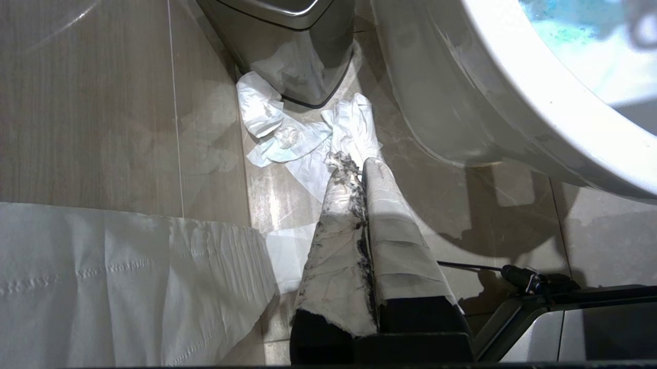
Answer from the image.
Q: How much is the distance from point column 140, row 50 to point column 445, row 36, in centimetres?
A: 33.7cm.
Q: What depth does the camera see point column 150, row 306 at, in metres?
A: 0.159m.
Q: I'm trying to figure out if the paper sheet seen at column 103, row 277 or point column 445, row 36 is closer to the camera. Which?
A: The paper sheet seen at column 103, row 277.
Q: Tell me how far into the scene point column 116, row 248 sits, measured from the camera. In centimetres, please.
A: 14.1cm.
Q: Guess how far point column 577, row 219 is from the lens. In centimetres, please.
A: 68.0cm.
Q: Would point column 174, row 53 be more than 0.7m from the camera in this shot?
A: Nope.
